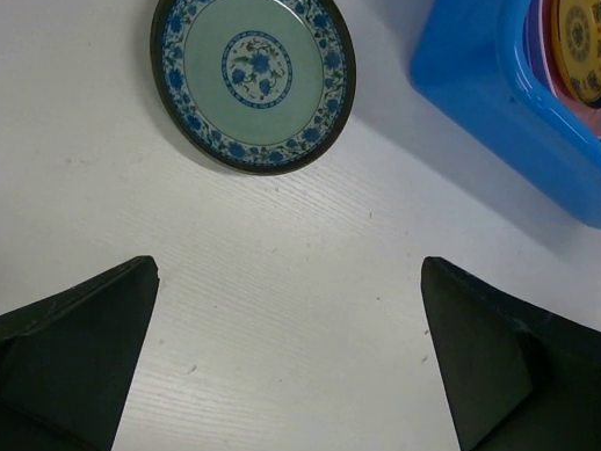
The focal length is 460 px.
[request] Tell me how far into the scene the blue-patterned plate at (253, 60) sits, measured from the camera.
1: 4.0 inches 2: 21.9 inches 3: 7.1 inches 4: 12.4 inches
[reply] 4
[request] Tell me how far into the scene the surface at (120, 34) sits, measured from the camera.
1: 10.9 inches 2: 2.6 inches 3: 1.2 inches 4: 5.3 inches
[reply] 1
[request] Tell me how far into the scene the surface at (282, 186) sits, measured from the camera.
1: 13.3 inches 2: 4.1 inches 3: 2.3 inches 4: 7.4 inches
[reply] 1
